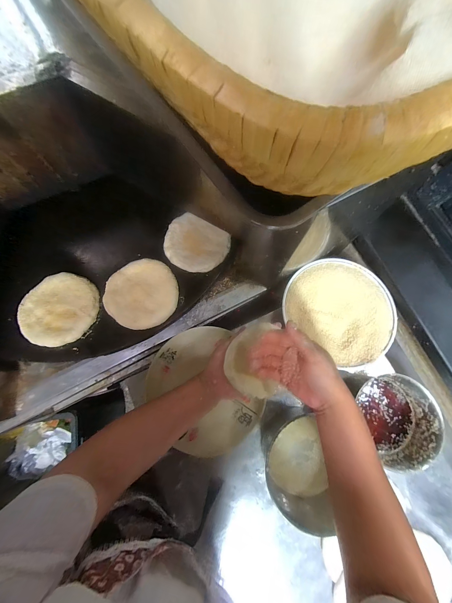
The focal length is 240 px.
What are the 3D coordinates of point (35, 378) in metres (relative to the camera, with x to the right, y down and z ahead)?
(-0.412, 0.166, 0.515)

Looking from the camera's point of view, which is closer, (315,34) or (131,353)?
(315,34)

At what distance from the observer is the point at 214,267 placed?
0.505 m

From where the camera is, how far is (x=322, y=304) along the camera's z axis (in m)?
0.514

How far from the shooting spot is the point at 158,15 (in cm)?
11.5

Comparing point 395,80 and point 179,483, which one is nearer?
point 395,80

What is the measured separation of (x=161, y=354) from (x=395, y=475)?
0.551 m

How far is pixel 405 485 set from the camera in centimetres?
48.5

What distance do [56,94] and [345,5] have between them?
363 millimetres

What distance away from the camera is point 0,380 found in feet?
1.558

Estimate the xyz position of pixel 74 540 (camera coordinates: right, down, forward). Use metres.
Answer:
(-0.145, 0.229, 0.228)

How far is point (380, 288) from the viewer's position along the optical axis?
0.509 meters

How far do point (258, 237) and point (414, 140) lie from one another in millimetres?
468

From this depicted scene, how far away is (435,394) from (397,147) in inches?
25.86

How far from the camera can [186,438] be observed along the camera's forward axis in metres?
0.483

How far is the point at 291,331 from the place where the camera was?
12.75 inches

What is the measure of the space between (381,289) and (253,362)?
358 mm

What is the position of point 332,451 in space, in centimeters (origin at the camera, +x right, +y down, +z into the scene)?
(13.8, 19.5, 30.9)

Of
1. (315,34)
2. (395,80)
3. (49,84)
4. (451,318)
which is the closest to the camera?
(395,80)

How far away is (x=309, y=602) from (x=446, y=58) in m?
0.733

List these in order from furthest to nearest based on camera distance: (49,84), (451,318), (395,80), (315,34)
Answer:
(451,318), (49,84), (315,34), (395,80)

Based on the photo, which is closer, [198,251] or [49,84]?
[49,84]

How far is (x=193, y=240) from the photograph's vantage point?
51.6 centimetres
